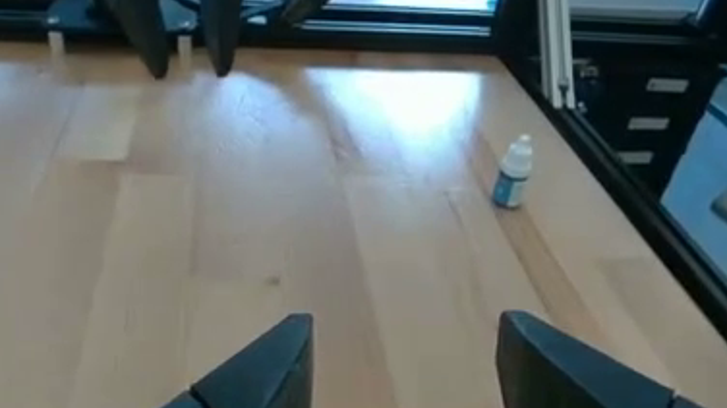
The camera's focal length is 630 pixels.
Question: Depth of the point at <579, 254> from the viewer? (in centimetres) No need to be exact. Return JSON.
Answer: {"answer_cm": 38}

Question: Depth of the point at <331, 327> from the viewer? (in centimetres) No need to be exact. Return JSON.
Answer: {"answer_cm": 31}

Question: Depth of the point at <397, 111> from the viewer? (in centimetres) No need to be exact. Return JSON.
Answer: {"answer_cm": 50}

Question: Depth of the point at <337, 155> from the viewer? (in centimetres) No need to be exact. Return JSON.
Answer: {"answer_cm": 44}

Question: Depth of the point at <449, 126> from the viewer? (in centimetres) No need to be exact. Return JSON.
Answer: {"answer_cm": 49}

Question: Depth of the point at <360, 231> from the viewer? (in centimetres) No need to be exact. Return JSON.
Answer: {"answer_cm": 37}

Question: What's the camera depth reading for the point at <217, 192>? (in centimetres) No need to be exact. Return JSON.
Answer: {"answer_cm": 39}

